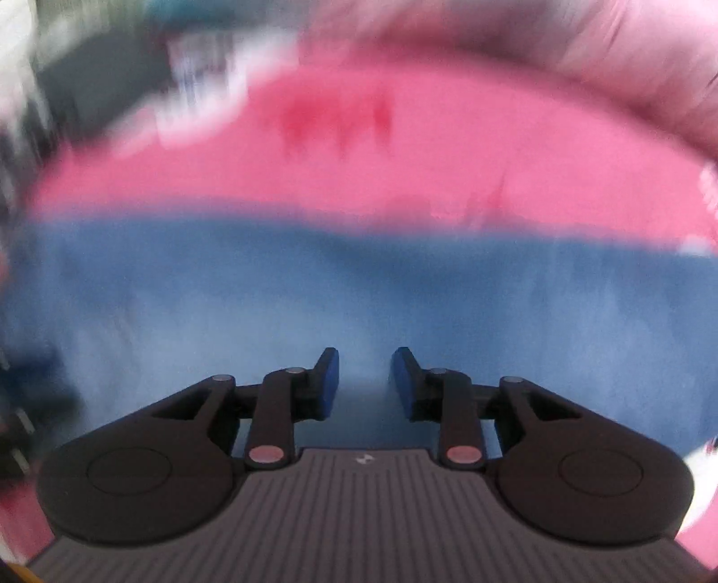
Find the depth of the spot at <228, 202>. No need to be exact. Approximately 23 centimetres
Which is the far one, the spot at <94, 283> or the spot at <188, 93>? The spot at <188, 93>
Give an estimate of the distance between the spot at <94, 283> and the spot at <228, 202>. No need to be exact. Approximately 12 centimetres
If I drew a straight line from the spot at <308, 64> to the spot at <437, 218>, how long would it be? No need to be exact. Approximately 24 centimetres
